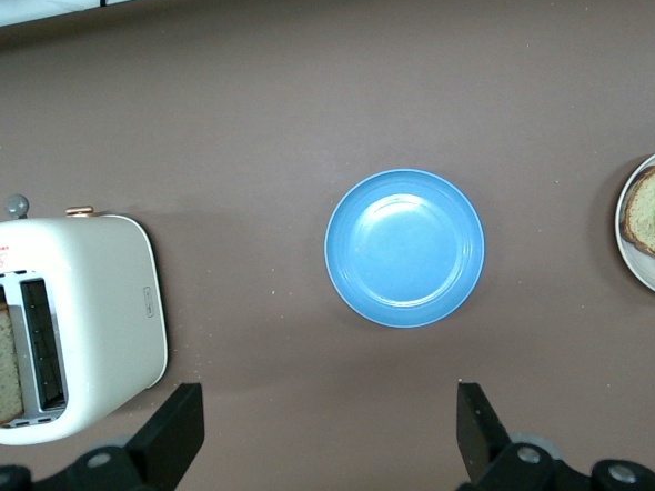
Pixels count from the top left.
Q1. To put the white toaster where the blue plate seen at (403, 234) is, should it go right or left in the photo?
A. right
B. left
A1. A

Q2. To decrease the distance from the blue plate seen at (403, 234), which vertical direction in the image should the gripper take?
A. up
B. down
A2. A

